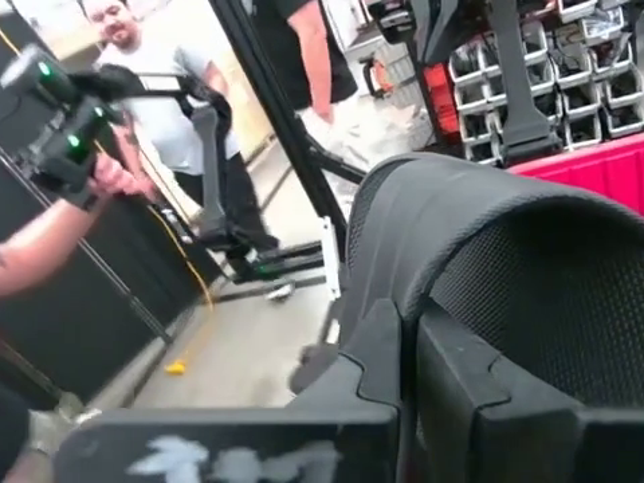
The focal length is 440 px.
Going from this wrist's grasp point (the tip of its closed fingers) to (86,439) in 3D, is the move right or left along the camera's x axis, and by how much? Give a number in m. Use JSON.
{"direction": "left", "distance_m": 0.040}

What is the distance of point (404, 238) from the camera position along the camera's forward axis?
0.394 ft

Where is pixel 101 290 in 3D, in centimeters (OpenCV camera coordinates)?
(-117.4, 26.3, 242.9)

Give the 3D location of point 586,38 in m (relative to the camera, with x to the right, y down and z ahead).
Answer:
(1.231, -0.946, 1.905)

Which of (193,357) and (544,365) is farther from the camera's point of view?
(193,357)

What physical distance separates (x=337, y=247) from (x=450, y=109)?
2.128 metres

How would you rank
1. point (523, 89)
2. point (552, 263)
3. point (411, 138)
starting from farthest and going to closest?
point (411, 138)
point (523, 89)
point (552, 263)

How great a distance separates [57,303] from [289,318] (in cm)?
115.1

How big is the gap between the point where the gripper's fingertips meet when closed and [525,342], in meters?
0.072

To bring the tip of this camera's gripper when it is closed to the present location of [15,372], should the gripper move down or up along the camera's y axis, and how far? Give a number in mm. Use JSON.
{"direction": "down", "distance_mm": 591}

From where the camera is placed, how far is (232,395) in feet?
6.524

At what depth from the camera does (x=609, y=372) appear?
13.3 centimetres

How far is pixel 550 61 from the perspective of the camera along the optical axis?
6.639ft

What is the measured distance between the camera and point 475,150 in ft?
8.051

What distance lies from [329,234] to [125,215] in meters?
2.053

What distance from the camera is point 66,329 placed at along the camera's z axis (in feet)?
7.540

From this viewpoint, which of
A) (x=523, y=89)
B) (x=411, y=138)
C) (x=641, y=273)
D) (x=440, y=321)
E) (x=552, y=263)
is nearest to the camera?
(x=440, y=321)

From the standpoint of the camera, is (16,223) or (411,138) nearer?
(16,223)

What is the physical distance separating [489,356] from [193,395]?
2.259 meters

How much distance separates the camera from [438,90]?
8.483 feet

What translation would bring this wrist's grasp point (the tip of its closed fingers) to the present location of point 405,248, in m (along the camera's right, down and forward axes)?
(0.002, -0.017, 0.008)

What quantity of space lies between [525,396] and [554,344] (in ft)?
0.346

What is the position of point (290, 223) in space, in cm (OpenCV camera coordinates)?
(-21.6, -12.9, 315.1)

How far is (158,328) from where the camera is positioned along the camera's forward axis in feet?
8.705

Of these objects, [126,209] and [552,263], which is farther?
[126,209]

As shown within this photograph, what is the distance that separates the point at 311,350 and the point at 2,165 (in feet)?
6.894

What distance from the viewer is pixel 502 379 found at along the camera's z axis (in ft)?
0.207
